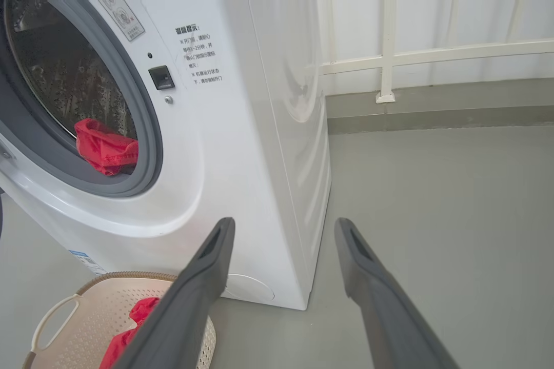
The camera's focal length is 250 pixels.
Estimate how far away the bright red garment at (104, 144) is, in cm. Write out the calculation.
Actual span ≈ 7.3 cm
Opposite edges: (93, 167), (112, 131)
Apparent span = √((112 - 93)² + (167 - 131)²) = 41 px
Depth = focal length · actual span / apparent span = 250 · 7.3 / 41 = 44.5 cm
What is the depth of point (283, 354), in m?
0.438
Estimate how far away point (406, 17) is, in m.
0.806
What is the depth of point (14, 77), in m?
0.385
